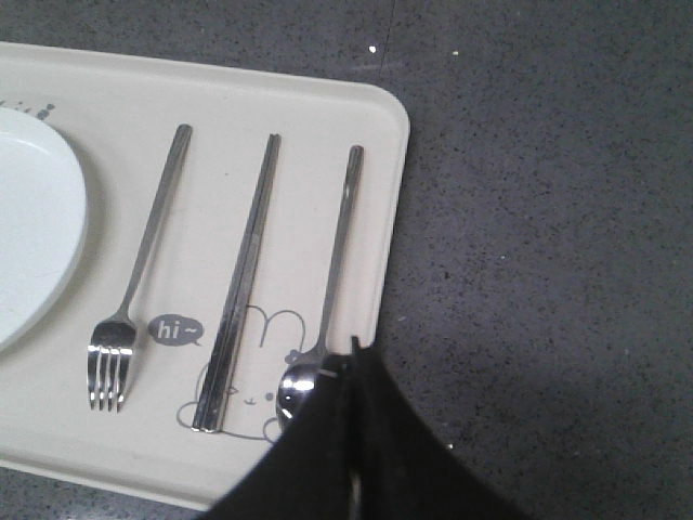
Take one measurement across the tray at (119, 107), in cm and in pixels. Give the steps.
Actual span ≈ 26.8 cm
Opposite edges: (154, 499), (207, 66)
Span in the image = sqrt((207 - 154)^2 + (499 - 66)^2) = 436 px
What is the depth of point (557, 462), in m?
0.27
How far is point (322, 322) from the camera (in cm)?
30.2
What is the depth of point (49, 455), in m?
0.28
